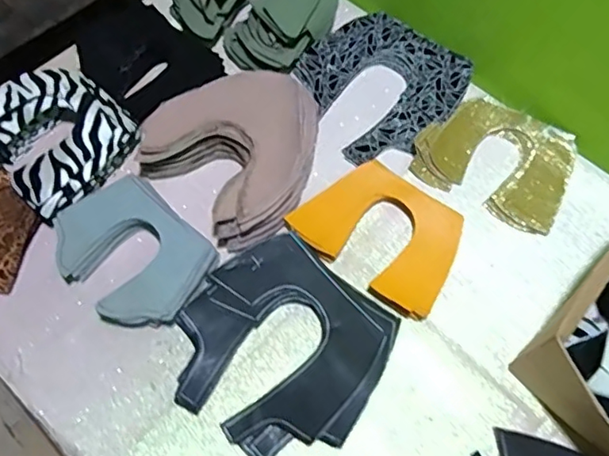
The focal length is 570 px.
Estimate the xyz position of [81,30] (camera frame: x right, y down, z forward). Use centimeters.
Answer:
(-29.2, -25.8, 73.9)

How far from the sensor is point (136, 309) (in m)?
0.534

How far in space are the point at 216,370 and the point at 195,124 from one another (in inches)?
10.14

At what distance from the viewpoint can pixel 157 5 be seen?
2.362ft

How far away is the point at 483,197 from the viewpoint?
0.624 m

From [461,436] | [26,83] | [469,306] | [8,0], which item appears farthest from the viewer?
[8,0]

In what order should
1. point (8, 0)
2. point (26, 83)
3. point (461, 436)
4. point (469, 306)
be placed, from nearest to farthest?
point (461, 436) → point (469, 306) → point (26, 83) → point (8, 0)

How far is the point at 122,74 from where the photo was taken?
686 millimetres

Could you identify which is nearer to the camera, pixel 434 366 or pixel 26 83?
pixel 434 366

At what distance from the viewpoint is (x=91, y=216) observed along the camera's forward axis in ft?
1.933

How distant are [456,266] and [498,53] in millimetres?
251

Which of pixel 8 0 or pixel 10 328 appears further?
pixel 8 0

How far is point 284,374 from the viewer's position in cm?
54.1

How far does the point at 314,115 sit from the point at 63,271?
0.308 metres

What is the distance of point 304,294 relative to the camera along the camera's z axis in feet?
1.823

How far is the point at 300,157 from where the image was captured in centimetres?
59.0

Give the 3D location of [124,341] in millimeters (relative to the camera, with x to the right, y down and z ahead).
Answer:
(-177, 111, 554)

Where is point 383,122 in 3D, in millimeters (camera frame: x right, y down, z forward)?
(92, -123, 656)

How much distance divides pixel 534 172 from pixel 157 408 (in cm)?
46.5

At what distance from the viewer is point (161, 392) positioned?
0.533 meters

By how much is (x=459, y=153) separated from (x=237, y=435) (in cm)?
38.1

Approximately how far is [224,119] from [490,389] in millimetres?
383

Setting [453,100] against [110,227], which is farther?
[453,100]
